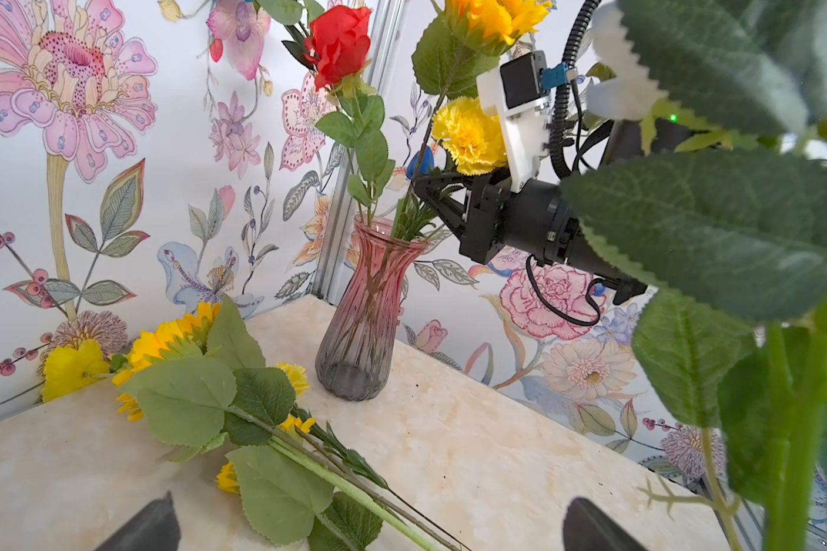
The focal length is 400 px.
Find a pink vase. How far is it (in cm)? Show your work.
Position in the image: (355, 353)
Opposite edges: (341, 397), (390, 234)
Size in pixels = sqrt((390 - 341)**2 + (397 - 234)**2) = 170 px
Real size ~ 21.1 cm
Depth = focal length * real size / size in pixels = 400 * 21.1 / 170 = 49.6 cm
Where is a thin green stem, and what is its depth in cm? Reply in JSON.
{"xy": [296, 458], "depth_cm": 34.3}
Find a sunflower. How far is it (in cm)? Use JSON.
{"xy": [492, 12], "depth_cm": 28.5}
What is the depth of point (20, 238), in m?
0.337
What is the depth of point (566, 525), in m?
0.096
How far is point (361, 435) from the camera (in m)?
0.477
